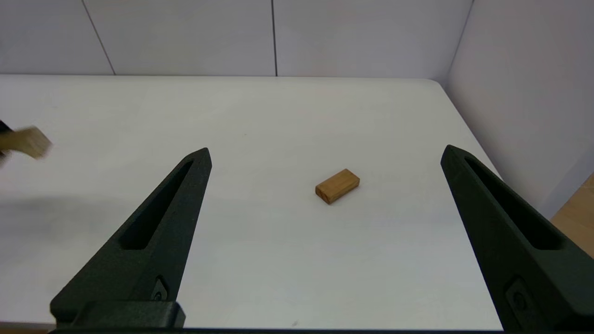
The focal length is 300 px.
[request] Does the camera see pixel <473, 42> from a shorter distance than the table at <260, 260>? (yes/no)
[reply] no
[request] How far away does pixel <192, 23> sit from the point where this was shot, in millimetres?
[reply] The camera is 661 mm from pixel <192, 23>.
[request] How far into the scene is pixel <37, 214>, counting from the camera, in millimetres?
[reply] Somewhere near 417 mm.
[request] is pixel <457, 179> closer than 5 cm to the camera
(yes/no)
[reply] no
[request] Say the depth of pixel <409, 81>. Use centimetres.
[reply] Roughly 72.4 cm from the viewpoint.
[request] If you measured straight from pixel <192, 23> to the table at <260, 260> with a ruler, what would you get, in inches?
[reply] My estimate is 22.0 in.
